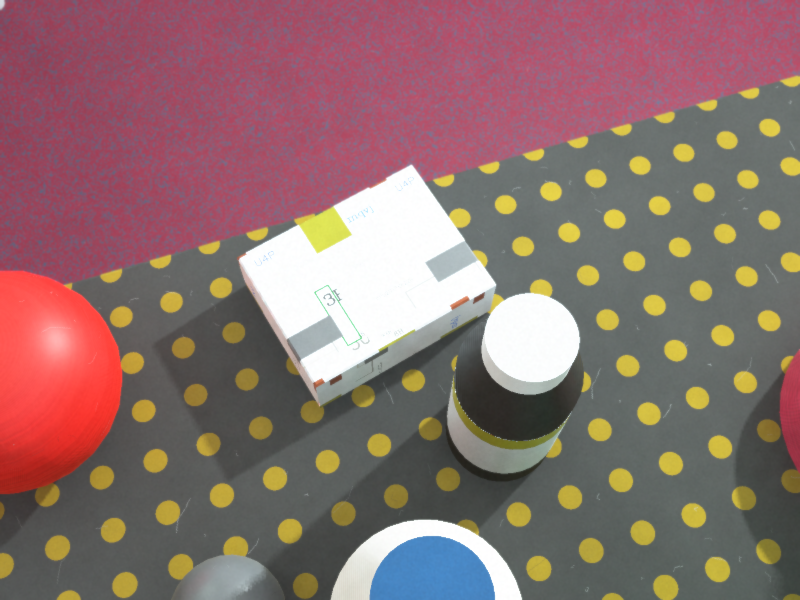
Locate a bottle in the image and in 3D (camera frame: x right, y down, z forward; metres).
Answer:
[514,387], at (0.037, 0.028, 0.318)

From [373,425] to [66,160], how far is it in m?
0.968

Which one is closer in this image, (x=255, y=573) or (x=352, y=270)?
(x=255, y=573)

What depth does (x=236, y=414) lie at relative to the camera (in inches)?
16.40

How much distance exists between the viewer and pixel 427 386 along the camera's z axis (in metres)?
0.422

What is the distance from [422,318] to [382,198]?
57mm

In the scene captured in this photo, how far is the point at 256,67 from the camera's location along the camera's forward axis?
1.318 m

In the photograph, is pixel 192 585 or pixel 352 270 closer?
pixel 192 585

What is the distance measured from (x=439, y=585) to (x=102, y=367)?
0.598ft

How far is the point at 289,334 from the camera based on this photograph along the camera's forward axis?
0.400 m

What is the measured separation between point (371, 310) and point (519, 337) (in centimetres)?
10.1

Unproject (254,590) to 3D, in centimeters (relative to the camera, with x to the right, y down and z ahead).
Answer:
(-5.1, 10.2, 35.2)

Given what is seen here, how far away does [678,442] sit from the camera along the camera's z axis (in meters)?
0.413

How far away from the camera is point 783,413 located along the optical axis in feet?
1.359

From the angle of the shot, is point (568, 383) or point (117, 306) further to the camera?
point (117, 306)

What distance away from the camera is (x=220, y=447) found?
411 millimetres

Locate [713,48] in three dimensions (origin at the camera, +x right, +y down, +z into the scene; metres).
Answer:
(0.419, -0.336, 1.335)

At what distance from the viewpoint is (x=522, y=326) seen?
317 millimetres
